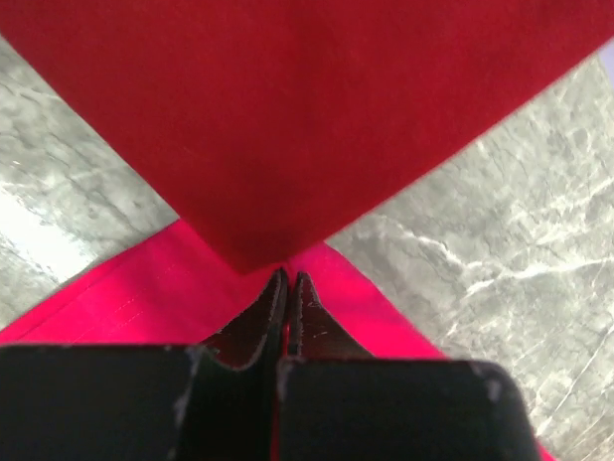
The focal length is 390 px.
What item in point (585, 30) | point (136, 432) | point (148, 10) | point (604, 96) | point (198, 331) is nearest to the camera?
point (136, 432)

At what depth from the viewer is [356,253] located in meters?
0.219

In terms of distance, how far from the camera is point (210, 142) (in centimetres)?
11.3

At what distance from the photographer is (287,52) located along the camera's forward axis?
0.340ft

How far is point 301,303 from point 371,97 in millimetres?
63

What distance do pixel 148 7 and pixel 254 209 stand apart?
0.208 feet

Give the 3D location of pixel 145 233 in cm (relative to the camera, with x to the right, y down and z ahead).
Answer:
(-7.7, 0.2, 18.5)

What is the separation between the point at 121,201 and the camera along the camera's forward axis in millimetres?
180

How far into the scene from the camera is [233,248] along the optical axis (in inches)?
5.71

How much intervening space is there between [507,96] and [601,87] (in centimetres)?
18.4

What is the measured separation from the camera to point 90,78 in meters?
0.101

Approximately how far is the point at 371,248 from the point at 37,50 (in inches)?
6.74

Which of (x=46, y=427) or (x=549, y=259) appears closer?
(x=46, y=427)

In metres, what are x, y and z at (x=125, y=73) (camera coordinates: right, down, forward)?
(-0.047, -0.041, 0.100)

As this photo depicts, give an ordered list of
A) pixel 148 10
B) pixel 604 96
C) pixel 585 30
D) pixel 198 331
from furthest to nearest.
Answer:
1. pixel 604 96
2. pixel 198 331
3. pixel 585 30
4. pixel 148 10

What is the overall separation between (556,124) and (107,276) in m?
0.273

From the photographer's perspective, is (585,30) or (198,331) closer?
(585,30)

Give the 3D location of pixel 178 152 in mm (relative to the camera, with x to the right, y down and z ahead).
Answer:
(-38, -23, 114)

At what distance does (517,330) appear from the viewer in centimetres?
26.6

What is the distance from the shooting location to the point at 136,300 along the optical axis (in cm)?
18.6

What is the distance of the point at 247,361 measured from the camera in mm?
68

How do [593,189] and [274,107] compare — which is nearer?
[274,107]

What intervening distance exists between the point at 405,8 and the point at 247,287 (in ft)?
0.465
